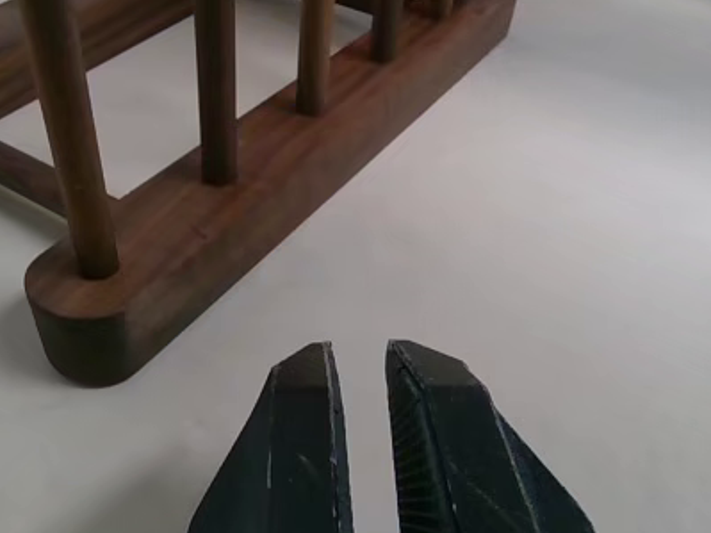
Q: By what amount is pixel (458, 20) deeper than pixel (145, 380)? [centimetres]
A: 8.7
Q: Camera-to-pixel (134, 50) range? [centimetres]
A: 24.1
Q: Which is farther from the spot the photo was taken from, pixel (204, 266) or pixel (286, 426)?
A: pixel (204, 266)
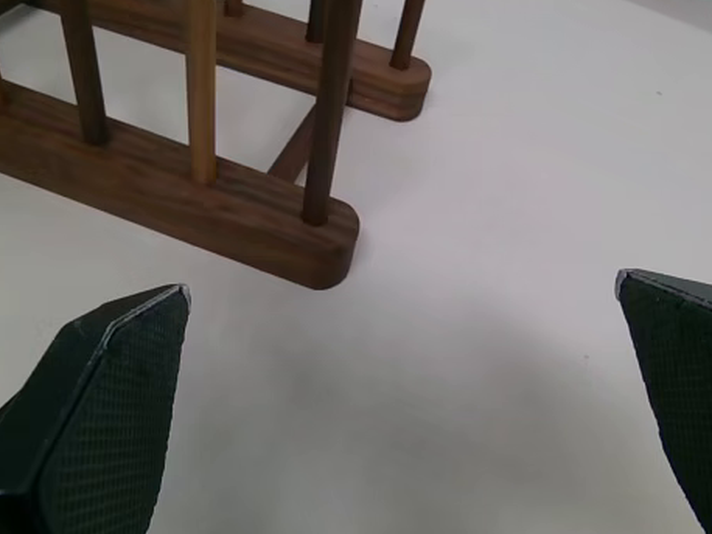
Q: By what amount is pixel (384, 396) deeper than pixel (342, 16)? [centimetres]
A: 2.2
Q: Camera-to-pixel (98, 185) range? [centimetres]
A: 18.7
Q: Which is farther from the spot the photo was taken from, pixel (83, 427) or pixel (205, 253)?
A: pixel (205, 253)
